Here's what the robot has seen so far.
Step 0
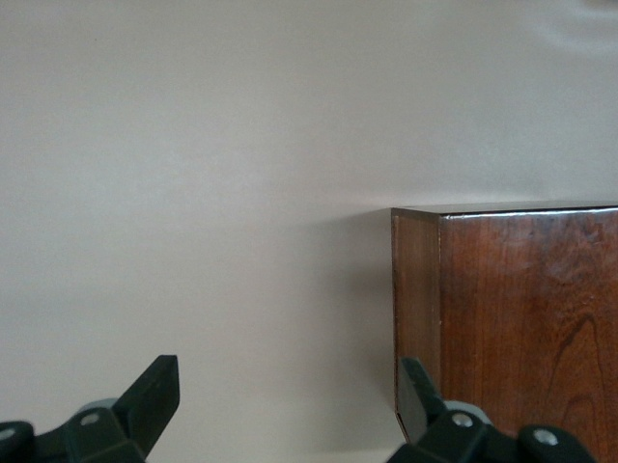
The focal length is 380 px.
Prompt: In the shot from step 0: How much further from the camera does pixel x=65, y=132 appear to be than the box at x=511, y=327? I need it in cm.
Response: 17.4cm

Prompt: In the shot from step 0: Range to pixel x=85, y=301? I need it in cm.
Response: 59.3cm

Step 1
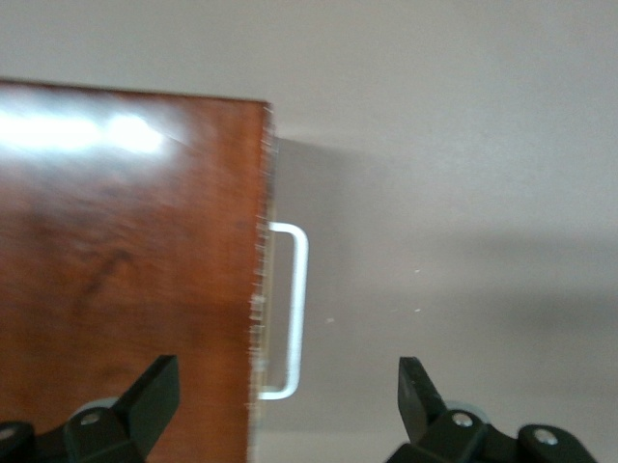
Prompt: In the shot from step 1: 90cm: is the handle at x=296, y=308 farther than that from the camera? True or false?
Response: false

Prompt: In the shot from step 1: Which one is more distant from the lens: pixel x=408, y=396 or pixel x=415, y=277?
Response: pixel x=415, y=277

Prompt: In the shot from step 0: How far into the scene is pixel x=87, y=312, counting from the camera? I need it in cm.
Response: 59.4cm

